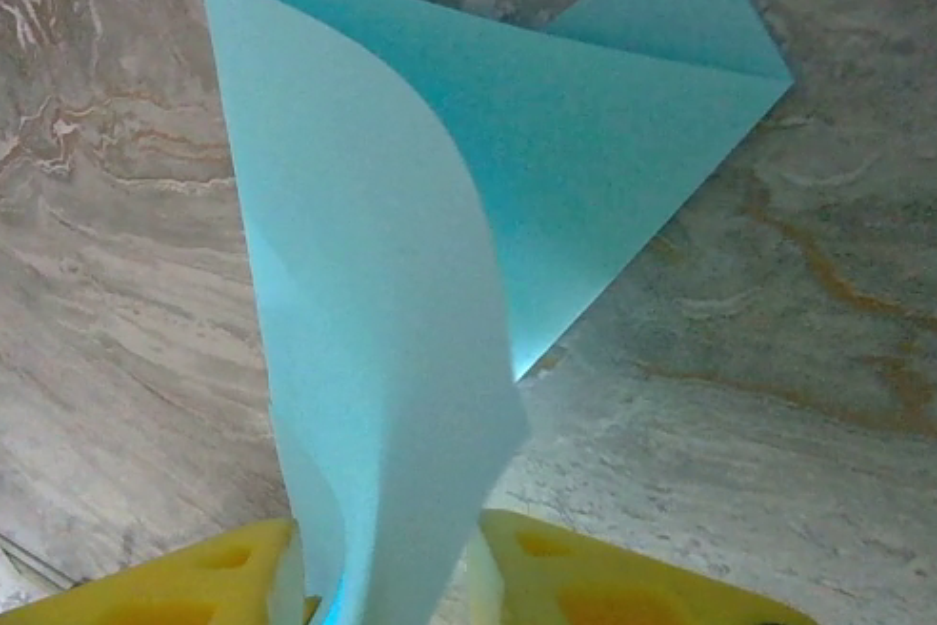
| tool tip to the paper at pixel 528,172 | 50 millimeters. |
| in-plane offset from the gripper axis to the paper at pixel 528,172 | 17 millimeters right, 43 millimeters up. |
